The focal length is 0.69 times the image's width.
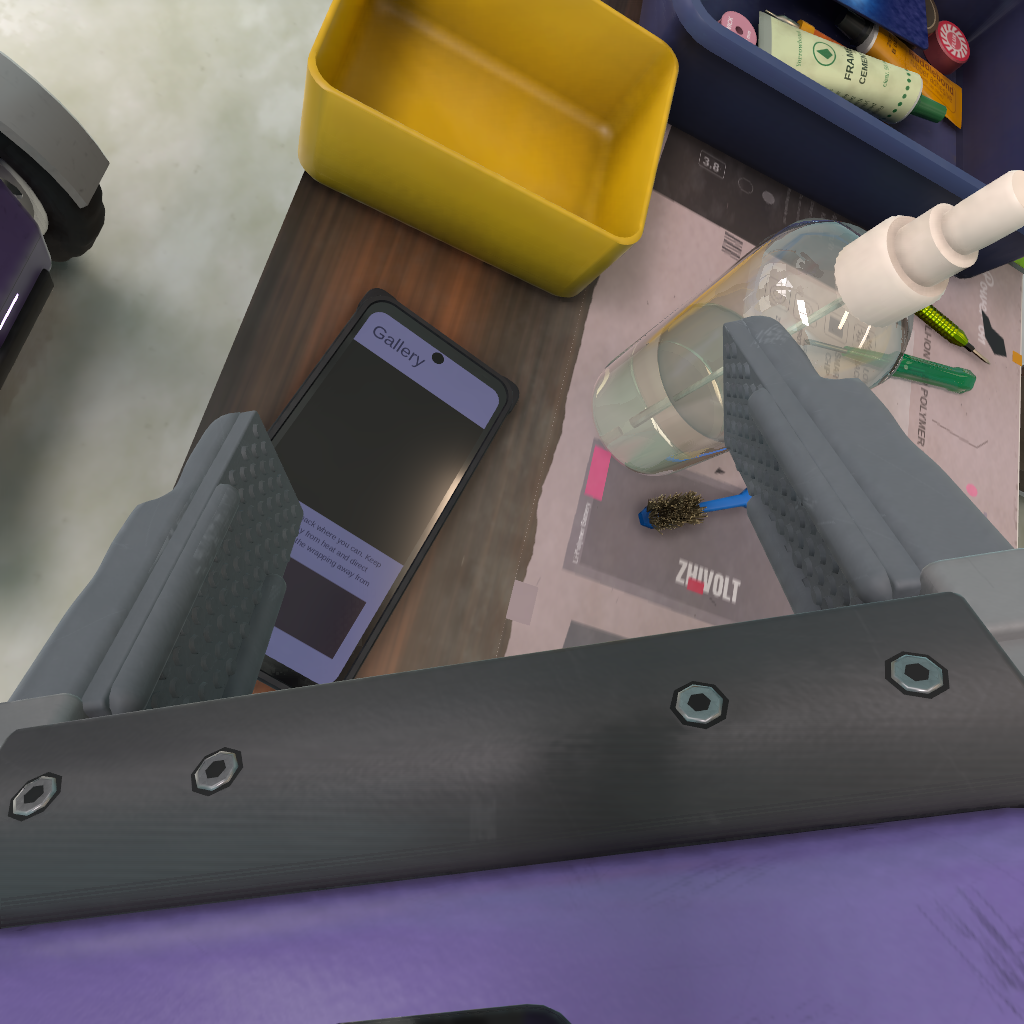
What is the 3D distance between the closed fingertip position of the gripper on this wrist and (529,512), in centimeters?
18.2

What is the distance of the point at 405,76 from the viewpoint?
0.35 meters

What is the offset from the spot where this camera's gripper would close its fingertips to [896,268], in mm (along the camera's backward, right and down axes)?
(-69, 122, -57)

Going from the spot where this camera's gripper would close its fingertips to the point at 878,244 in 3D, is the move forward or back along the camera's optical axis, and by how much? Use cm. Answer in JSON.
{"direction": "forward", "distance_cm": 7.1}

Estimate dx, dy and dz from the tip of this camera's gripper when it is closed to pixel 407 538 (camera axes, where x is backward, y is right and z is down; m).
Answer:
(-0.145, -0.040, 0.029)

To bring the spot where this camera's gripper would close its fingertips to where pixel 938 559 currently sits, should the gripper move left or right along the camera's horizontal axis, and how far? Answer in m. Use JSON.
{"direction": "right", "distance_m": 0.051}

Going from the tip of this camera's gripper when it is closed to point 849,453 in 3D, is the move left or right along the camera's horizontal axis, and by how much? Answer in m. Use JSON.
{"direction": "right", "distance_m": 0.050}

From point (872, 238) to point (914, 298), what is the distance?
0.02m

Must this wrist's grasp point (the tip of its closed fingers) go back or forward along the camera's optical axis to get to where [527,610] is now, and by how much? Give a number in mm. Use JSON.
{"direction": "forward", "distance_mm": 170}

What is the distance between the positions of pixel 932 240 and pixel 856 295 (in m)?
0.03

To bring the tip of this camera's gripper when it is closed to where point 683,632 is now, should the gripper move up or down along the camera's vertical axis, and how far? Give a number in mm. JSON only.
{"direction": "down", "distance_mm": 30}

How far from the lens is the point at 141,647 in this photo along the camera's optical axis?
3.80 inches

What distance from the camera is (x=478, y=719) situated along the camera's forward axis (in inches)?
2.51

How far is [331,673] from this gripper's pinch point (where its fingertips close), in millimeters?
161

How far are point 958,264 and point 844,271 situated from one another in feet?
0.11

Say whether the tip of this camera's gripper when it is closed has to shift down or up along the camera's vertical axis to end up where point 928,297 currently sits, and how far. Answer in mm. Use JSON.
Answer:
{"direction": "up", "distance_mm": 49}

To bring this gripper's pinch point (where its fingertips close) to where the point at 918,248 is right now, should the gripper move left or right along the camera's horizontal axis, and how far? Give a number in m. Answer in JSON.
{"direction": "right", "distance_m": 0.126}

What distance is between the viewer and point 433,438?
0.31m

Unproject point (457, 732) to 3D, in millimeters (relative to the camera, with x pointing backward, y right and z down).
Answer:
(-63, -5, 19)

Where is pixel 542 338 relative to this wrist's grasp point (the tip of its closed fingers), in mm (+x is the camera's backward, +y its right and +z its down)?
(-202, 18, -67)
